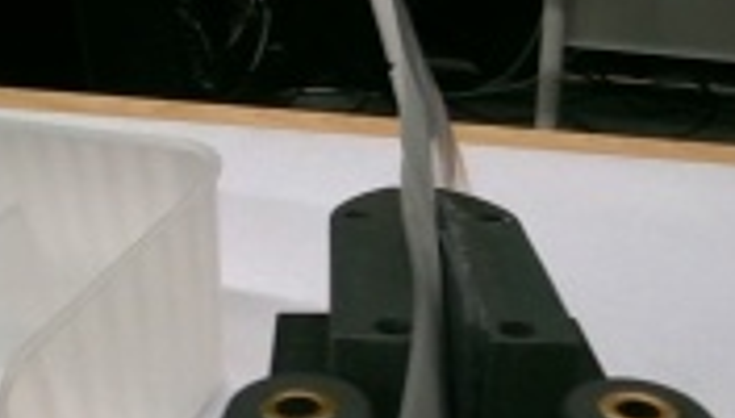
Can you tell me which is farther away, the spot at (549, 231) or the spot at (93, 135)?
=> spot at (549, 231)
Can you tell me which is farther away, the spot at (344, 81) or the spot at (323, 415)?
=> spot at (344, 81)
Can you tell me which is farther away, the spot at (93, 269) or the spot at (248, 411)?
=> spot at (93, 269)
camera to the spot at (248, 165) distance pls
Use millimeters. Number only.
=> 486
So how far is the spot at (93, 135) from the spot at (549, 231) (millimeters)? Number only.
=> 208
